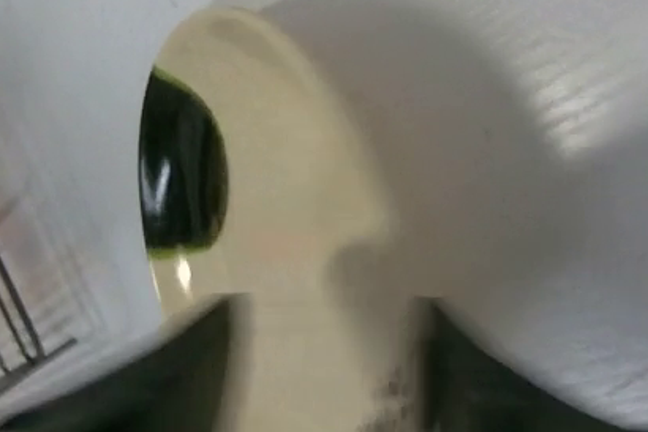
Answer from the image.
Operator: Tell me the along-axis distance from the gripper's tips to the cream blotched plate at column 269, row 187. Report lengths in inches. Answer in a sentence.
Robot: Depth-wise, along the approach, the cream blotched plate at column 269, row 187 lies in front of the fingers by 2.0 inches.
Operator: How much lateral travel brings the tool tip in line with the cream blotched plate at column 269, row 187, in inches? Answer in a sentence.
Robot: Measured sideways from the fingers, the position of the cream blotched plate at column 269, row 187 is 0.8 inches left.
